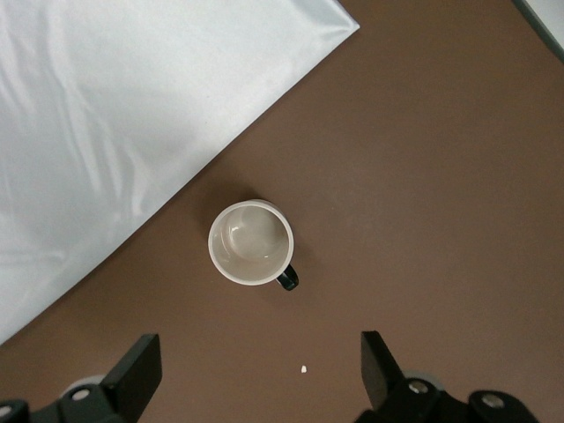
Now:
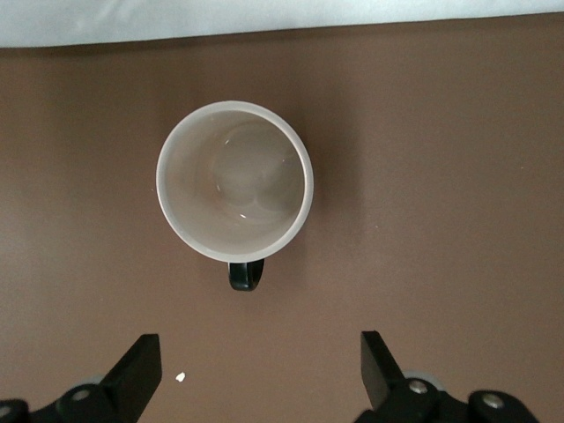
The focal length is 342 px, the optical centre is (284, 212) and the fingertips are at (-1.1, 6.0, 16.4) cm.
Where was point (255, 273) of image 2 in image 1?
[292, 275]
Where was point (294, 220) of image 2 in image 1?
[288, 240]
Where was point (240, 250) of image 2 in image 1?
[275, 269]
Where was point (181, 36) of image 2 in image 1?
[170, 198]
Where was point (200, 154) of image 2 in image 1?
[224, 243]
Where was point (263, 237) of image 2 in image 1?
[281, 256]
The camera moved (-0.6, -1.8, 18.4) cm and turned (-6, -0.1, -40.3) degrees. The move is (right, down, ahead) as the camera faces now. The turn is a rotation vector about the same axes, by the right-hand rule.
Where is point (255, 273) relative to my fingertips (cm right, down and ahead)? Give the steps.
In image 1: (292, 275)
Lens distortion: small
With the camera's turn undone = (292, 275) rotated by (6, 0.1, 40.3) degrees = (262, 232)
Shift in y = 232 - 273 = -41 px
Pixels from centre = 232 - 212 = 20 px
Depth = (focal length * move down - pixels from centre * move ahead) / shift = (342 * (-1.8) - 20 * 18.4) / (-41) = (-615.6 - 368) / (-41) = -983.6 / (-41) = 24.0 cm
Right of the camera = (x - centre x) * depth / focal length = (255 - 284) * 24.0 / 342 = -2.0 cm
Down from the camera = (y - centre y) * depth / focal length = (273 - 212) * 24.0 / 342 = 4.3 cm
Offset = (right, down, depth) - fingertips = (-2.0, 4.3, 24.0) - (-1.1, 6.0, 16.4) = (-0.9, -1.7, 7.6) cm
Between the fingers? no
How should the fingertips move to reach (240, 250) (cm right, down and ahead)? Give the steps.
In image 1: (275, 269)
Lens distortion: small
With the camera's turn undone = (275, 269) rotated by (6, 0.1, 40.3) degrees = (253, 217)
Shift in y = 217 - 250 = -33 px
Pixels from centre = 217 - 212 = 5 px
Depth = (focal length * move down - pixels from centre * move ahead) / shift = (342 * (-1.8) - 5 * 18.4) / (-33) = (-615.6 - 92) / (-33) = -707.6 / (-33) = 21.4 cm
Right of the camera = (x - centre x) * depth / focal length = (240 - 284) * 21.4 / 342 = -2.8 cm
Down from the camera = (y - centre y) * depth / focal length = (250 - 212) * 21.4 / 342 = 2.4 cm
Offset = (right, down, depth) - fingertips = (-2.8, 2.4, 21.4) - (-1.1, 6.0, 16.4) = (-1.7, -3.6, 5.0) cm
Between the fingers? no
